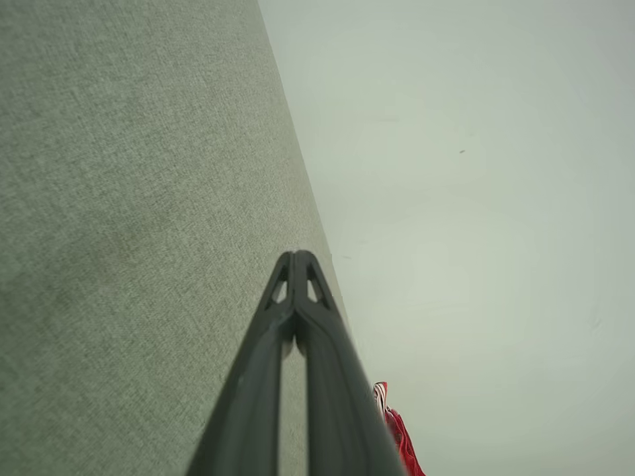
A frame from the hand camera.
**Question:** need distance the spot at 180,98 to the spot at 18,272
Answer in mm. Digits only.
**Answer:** 121

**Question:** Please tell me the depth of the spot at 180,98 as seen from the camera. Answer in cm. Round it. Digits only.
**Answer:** 17

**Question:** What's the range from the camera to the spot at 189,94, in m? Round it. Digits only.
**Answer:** 0.18

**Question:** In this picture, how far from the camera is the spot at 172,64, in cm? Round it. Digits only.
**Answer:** 17

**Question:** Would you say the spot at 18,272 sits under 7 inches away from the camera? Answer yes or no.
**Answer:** yes

